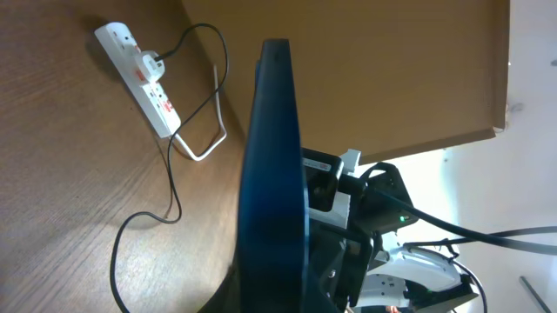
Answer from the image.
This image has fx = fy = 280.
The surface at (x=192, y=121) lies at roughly 26.5 inches from the camera.
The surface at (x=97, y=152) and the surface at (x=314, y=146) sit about 27.4 inches from each other.
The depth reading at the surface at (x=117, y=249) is 15.1 inches.
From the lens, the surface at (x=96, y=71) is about 17.0 inches away.
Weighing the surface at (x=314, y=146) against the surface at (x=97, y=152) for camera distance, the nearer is the surface at (x=97, y=152).
